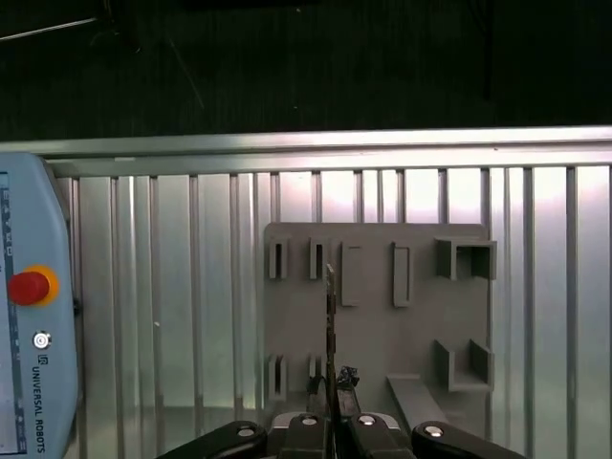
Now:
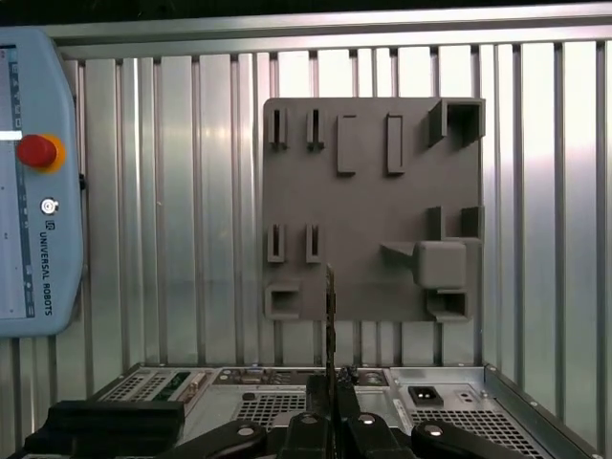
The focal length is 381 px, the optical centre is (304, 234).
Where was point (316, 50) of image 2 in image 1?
[319, 170]
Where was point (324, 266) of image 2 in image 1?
hidden
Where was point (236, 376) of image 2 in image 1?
out of view
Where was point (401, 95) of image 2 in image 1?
[407, 219]
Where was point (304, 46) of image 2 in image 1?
[306, 166]
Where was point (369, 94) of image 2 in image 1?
[374, 218]
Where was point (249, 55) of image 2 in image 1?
[249, 175]
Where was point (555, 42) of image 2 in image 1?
[567, 166]
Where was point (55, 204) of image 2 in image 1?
[48, 337]
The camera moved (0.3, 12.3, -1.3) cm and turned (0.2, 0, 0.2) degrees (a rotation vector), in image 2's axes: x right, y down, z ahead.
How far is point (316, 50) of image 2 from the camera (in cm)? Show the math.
Same point in image 1: (319, 170)
Lens distortion: small
Without the rotation = (319, 170) rotated by (-0.2, 0, -0.2) degrees = (319, 171)
Parallax in y = 171 - 50 = 121 px
Pixels from centre = 171 - 234 = -63 px
Depth = (focal length * move down - pixels from centre * move ahead) / parallax = (381 * 12.3 - (-63) * (-1.3)) / 121 = (4686.3 - 81.9) / 121 = 4604.4 / 121 = 38.1 cm
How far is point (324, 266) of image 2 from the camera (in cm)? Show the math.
Same point in image 1: hidden, so can't triangulate
Depth ~ 37.1 cm
